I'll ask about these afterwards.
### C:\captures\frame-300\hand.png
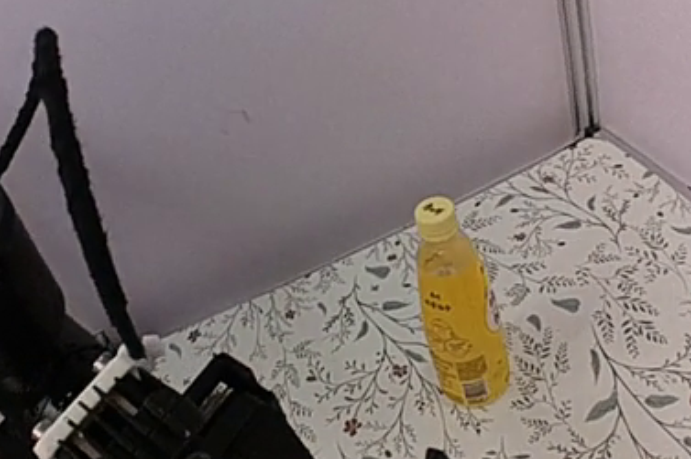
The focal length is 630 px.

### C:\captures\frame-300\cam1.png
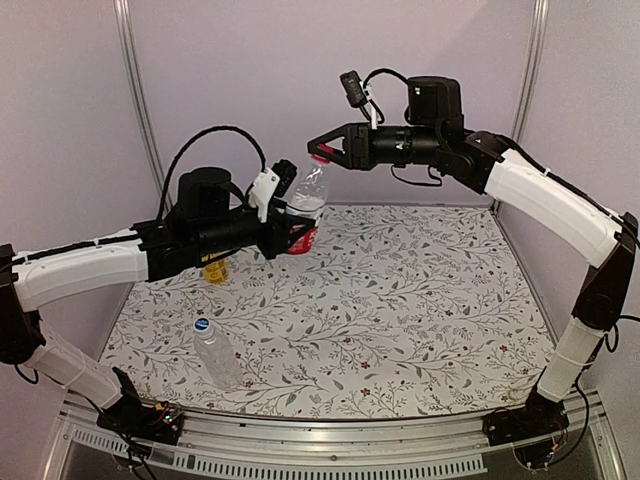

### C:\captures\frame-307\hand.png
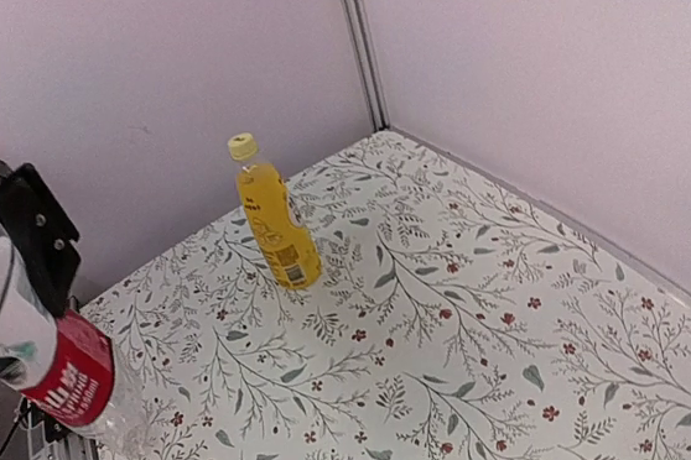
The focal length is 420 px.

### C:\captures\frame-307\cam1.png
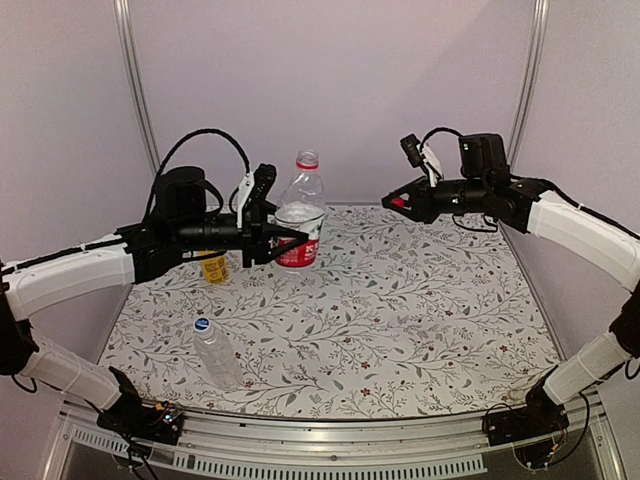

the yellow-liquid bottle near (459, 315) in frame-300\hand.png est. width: 53 millimeters
